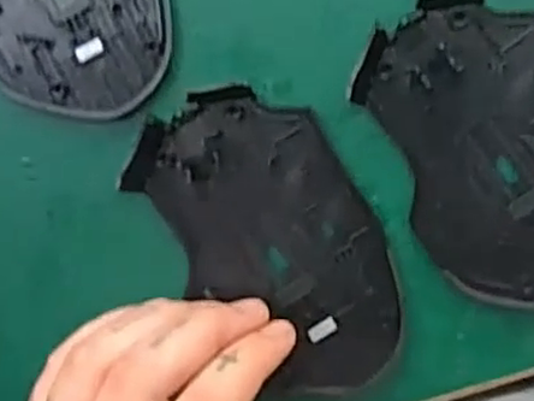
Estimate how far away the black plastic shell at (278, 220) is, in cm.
27.8
